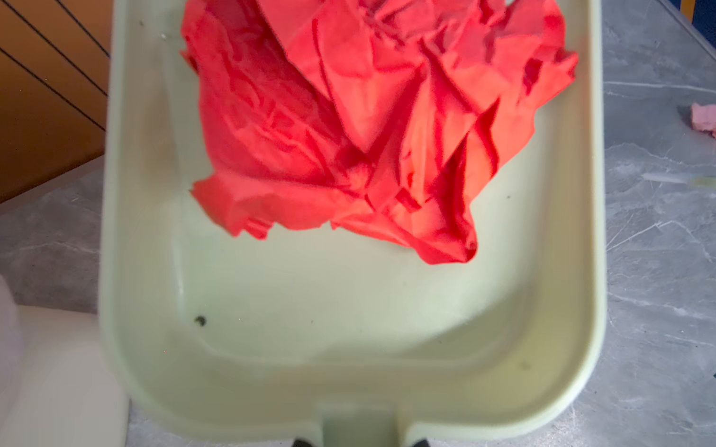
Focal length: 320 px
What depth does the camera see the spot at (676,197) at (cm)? Its depth is about 40.2 centimeters.
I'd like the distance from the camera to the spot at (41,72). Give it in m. Roughly 0.352 meters from the viewpoint.
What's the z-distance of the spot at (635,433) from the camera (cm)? The camera is 32.9 centimeters from the spot at (635,433).
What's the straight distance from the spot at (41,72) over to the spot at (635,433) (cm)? Best guess: 73.4 centimeters.
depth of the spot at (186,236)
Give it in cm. It's 10.0 centimeters away.
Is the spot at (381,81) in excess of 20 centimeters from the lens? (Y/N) N
